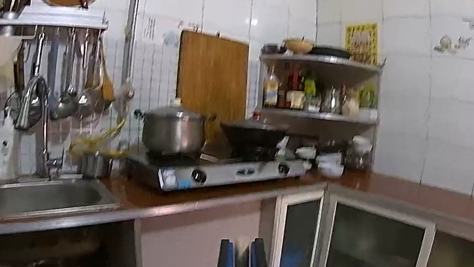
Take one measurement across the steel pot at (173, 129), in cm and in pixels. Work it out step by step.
True size ≈ 26.0 cm
Edges: (141, 138), (207, 121)
Size in pixels = √((207 - 141)² + (138 - 121)²) = 68 px
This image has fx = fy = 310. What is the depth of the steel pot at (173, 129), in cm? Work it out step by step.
Distance = focal length × true size / size in pixels = 310 × 26.0 / 68 = 118.5 cm
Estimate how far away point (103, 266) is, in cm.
115.7
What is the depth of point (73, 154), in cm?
116.7
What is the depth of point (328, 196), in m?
1.423
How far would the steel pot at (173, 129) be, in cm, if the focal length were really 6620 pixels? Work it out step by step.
Distance = focal length × true size / size in pixels = 6620 × 26.0 / 68 = 2531.2 cm
